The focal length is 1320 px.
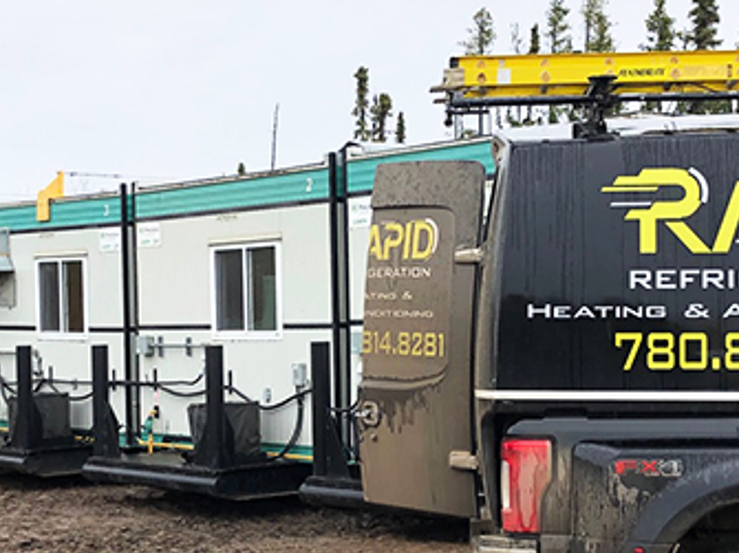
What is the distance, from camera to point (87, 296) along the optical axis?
14.3 m

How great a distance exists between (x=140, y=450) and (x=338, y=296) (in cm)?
324

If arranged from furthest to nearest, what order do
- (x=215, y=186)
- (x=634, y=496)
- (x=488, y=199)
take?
(x=215, y=186), (x=488, y=199), (x=634, y=496)

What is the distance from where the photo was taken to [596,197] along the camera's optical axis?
18.5 ft

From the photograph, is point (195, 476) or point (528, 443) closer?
point (528, 443)

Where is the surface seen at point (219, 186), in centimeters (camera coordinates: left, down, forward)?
(143, -87, 1276)

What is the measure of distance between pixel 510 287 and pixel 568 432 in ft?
2.17

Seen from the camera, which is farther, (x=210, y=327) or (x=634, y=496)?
(x=210, y=327)

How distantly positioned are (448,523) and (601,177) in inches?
235

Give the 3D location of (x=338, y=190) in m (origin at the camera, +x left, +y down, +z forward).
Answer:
(0.26, -0.74, 11.47)

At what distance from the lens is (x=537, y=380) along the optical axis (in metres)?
5.55

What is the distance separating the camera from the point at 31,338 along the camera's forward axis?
15.1m

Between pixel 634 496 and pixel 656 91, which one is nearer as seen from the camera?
pixel 634 496

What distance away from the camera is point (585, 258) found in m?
5.58

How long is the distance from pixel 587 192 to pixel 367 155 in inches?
228

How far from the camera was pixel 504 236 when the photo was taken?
567 cm

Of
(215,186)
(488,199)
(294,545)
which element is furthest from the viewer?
(215,186)

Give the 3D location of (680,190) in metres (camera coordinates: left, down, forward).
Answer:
(-1.33, -0.37, 5.59)

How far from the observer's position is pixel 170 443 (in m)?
13.2

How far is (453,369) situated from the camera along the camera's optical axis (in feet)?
20.4

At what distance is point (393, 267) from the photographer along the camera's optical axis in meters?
6.57

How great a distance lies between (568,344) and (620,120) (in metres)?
1.22

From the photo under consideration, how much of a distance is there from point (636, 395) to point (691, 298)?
1.54 feet
